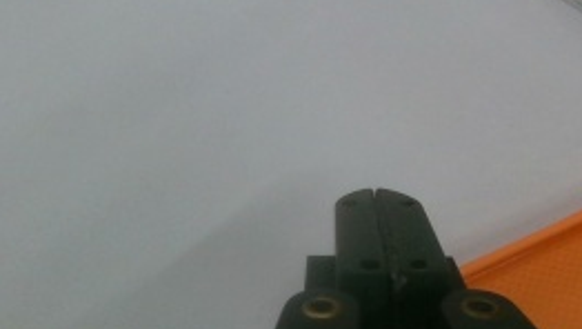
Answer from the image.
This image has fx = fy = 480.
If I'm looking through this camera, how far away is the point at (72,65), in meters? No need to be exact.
~0.16 m.

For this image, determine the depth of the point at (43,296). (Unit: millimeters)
~116 mm.

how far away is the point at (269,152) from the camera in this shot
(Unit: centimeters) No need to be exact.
~15 cm.

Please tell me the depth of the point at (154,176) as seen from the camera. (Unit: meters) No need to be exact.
~0.14 m.

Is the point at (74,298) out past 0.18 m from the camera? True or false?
False.

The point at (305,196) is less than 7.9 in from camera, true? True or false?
True.

